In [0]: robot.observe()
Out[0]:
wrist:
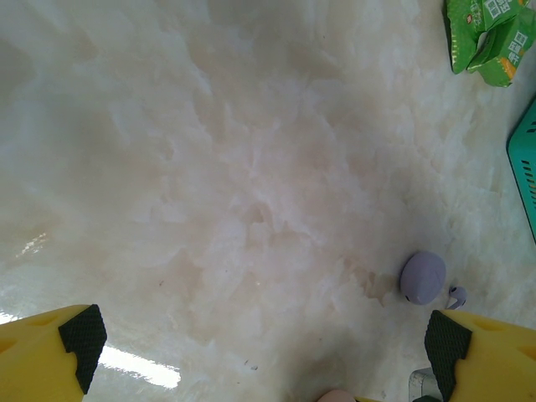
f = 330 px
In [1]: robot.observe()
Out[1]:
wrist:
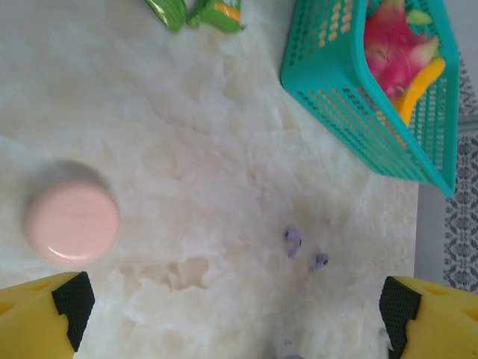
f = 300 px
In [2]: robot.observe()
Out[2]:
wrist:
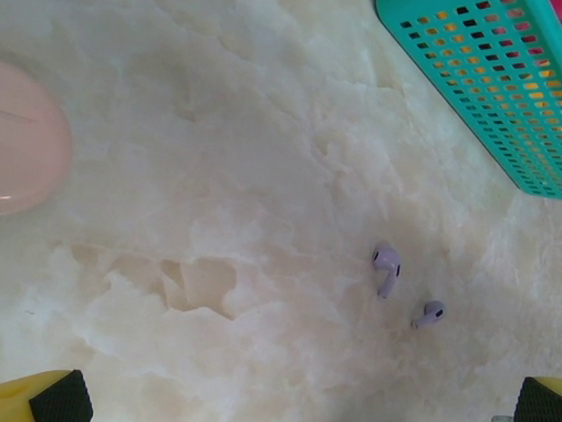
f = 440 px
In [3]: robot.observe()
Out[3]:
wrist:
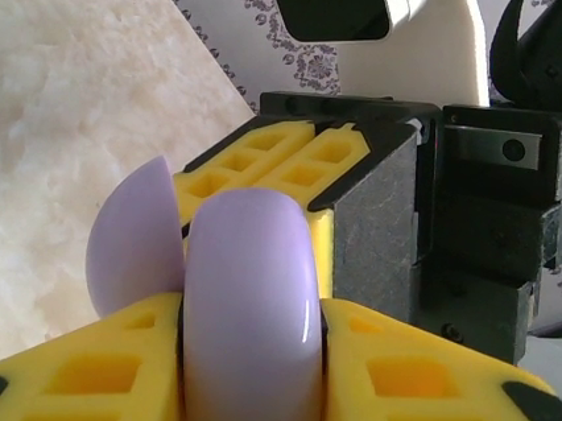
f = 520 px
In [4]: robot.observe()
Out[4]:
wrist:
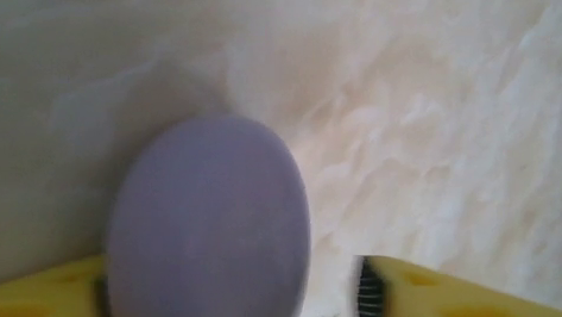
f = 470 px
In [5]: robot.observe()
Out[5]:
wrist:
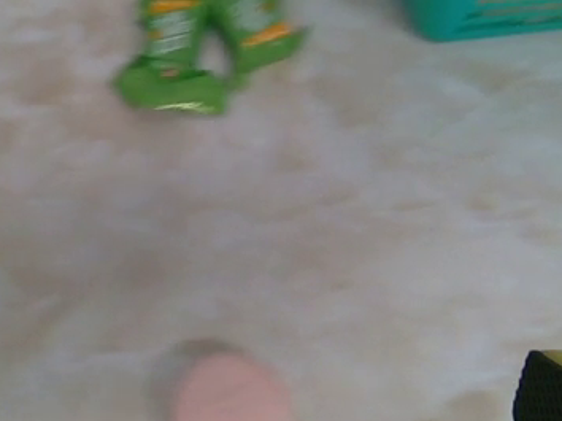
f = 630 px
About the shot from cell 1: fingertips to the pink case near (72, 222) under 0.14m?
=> Yes.
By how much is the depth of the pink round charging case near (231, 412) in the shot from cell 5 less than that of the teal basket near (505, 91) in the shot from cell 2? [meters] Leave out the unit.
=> 0.058
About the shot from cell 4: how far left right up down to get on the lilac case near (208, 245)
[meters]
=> 0.005 left, then 0.020 up
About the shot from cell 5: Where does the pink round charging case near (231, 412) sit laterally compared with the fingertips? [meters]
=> 0.009 right
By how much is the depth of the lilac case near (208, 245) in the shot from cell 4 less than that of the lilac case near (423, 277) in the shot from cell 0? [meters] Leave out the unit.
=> 0.209
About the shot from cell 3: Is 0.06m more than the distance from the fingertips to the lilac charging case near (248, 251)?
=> Yes.
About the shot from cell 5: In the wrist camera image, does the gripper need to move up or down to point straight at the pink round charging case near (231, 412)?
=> down
